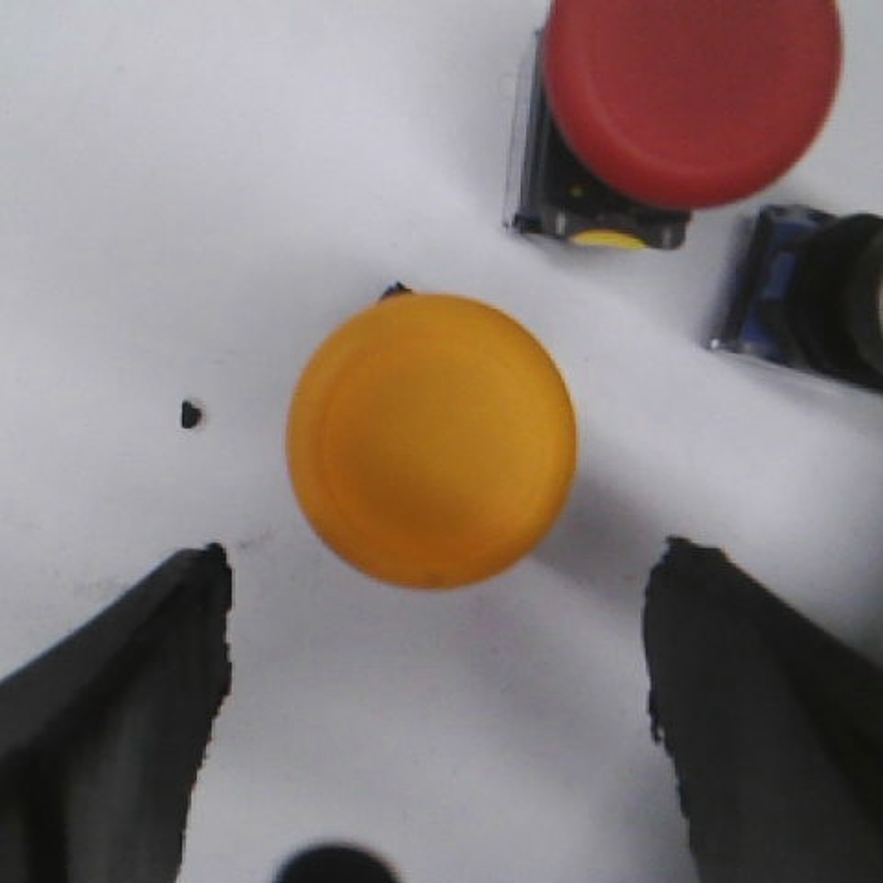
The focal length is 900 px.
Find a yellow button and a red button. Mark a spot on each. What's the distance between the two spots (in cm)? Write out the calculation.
Yellow button: at (431, 431), depth: about 11.6 cm
Red button: at (688, 100), depth: about 11.5 cm
Gap in the image plane: about 5.3 cm
Depth gap = 11.6 - 11.5 = 0.1 cm
Straight-line distance = sqrt(gap in the image plane^2 + depth gap^2) = sqrt(5.3^2 + 0.1^2) = 5.3 cm
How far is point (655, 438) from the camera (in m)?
0.20
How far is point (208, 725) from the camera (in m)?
0.12
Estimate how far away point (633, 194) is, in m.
0.12
